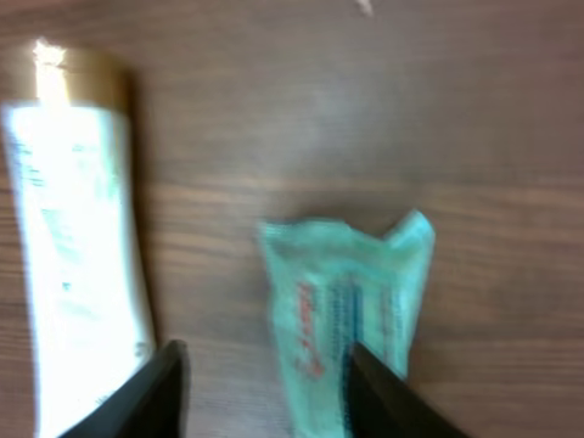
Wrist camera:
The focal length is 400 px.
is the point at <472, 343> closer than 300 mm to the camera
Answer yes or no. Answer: yes
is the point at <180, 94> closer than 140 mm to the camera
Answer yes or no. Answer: no
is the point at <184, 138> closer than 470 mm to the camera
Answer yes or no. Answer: yes
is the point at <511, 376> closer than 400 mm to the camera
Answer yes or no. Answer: yes
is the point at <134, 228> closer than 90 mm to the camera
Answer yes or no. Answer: no
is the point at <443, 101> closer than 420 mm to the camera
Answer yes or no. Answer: yes
